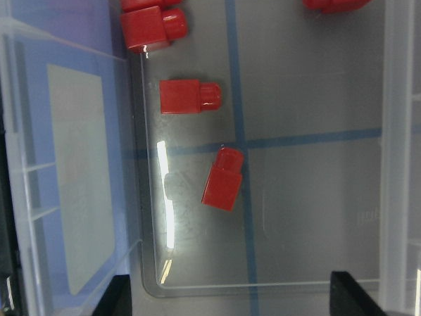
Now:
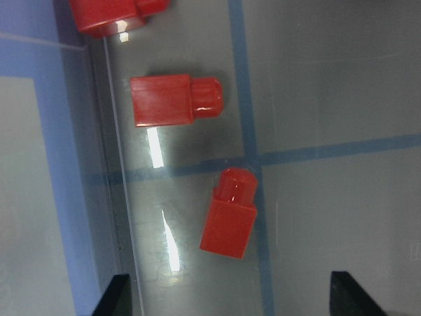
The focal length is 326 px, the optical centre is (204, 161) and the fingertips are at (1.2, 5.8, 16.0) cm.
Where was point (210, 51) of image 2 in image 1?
[213, 65]
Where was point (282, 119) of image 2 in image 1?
[263, 115]
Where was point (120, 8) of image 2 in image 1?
[155, 34]
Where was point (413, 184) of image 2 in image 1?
[359, 167]
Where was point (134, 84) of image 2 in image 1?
[161, 85]
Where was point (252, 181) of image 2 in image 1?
[240, 155]
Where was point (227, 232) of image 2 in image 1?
[221, 191]
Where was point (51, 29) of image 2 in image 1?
[108, 46]
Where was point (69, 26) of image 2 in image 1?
[119, 45]
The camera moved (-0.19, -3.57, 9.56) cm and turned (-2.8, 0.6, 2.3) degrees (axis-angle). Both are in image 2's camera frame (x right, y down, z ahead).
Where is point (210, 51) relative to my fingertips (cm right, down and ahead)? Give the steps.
Match in image 1: (213, 65)
Lens distortion: small
With the camera's turn undone = (213, 65) rotated by (2.8, -0.6, -2.3) degrees = (205, 47)
Disparity in x = 205 - 210 = -5 px, too small to triangulate
Depth by eye ~ 23.2 cm
Right of the camera = (x - centre x) * depth / focal length = (210 - 204) * 23.2 / 326 = 0.4 cm
Down from the camera = (y - centre y) * depth / focal length = (51 - 161) * 23.2 / 326 = -7.8 cm
Offset = (right, down, depth) - fingertips = (0.4, -7.8, 23.2) - (1.2, 5.8, 16.0) = (-0.8, -13.6, 7.2) cm
Between the fingers? no
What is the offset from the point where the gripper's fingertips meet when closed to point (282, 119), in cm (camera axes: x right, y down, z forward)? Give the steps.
Match in image 1: (263, 115)
Lens distortion: small
With the camera's turn undone = (263, 115) rotated by (2.8, -0.6, -2.3) degrees = (258, 96)
Disparity in x = 258 - 282 = -24 px
Pixels from centre = 258 - 204 = 54 px
Depth = (focal length * move right - pixels from centre * move ahead) / disparity = (326 * (-0.19) - 54 * 9.56) / (-24) = (-61.94 - 516.24) / (-24) = -578.18 / (-24) = 24.1 cm
Right of the camera = (x - centre x) * depth / focal length = (282 - 204) * 24.1 / 326 = 5.8 cm
Down from the camera = (y - centre y) * depth / focal length = (119 - 161) * 24.1 / 326 = -3.1 cm
Offset = (right, down, depth) - fingertips = (5.8, -3.1, 24.1) - (1.2, 5.8, 16.0) = (4.6, -8.9, 8.1) cm
Between the fingers? no
